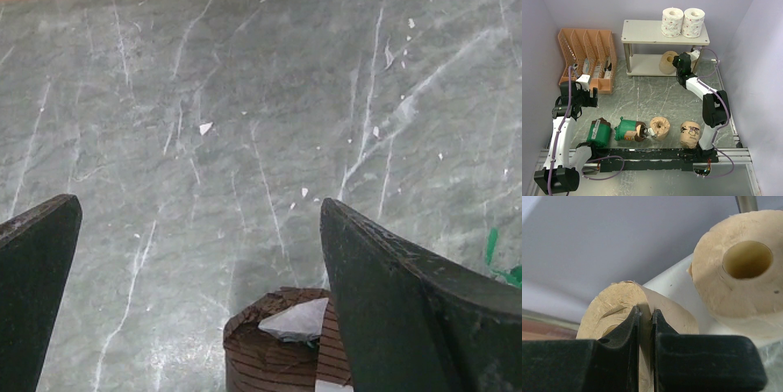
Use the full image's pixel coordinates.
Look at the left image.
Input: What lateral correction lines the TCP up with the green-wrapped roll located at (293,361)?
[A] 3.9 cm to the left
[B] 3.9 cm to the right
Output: [B]
